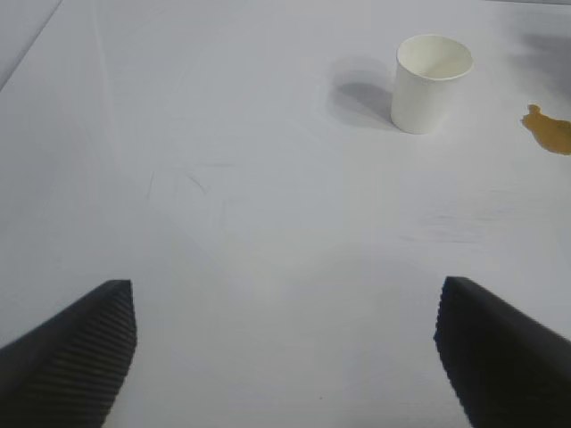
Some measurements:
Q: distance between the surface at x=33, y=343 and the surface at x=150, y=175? I'd say 39.5 cm.
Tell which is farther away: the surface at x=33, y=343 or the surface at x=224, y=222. The surface at x=224, y=222 is farther.
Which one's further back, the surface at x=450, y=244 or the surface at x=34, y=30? The surface at x=34, y=30.
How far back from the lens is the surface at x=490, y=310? 10.0 cm from the camera.
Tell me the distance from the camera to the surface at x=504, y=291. Roughly 39.3 cm.
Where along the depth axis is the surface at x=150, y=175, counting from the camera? 46.5 cm, roughly.
